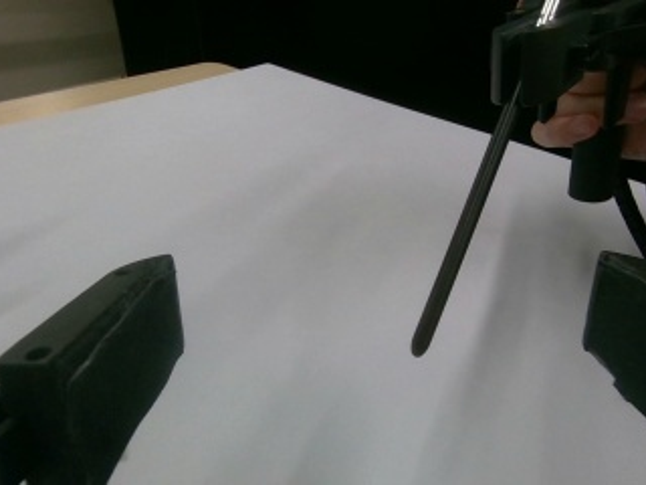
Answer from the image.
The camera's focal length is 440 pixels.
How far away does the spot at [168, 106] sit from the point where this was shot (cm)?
45 centimeters
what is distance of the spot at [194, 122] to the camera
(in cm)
43 centimeters
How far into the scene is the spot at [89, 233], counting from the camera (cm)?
27 centimeters
